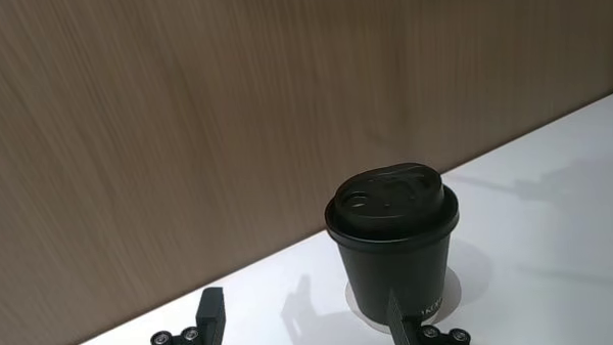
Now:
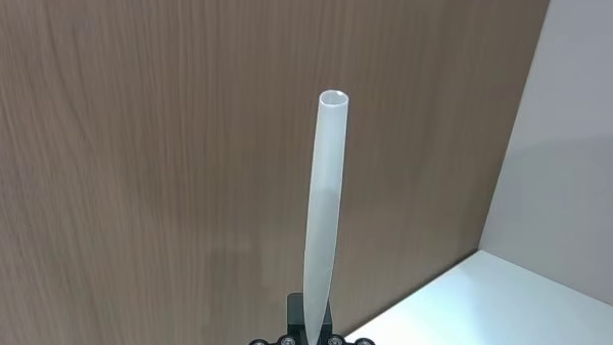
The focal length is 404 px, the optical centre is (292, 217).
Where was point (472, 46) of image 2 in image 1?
out of view
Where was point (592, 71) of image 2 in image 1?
out of view
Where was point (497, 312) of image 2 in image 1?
out of view
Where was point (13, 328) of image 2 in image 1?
[123, 91]
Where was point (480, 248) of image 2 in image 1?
out of view
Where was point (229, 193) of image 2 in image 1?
out of view
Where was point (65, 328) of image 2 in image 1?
[165, 98]
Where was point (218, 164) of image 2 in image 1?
out of view
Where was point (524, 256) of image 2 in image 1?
out of view
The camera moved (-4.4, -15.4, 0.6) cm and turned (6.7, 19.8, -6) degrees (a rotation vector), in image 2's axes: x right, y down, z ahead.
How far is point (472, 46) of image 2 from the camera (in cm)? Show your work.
In image 1: out of view, so can't triangulate
Depth: about 50.3 cm
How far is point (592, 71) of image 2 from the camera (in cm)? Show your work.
In image 1: out of view, so can't triangulate
Depth: about 57.5 cm
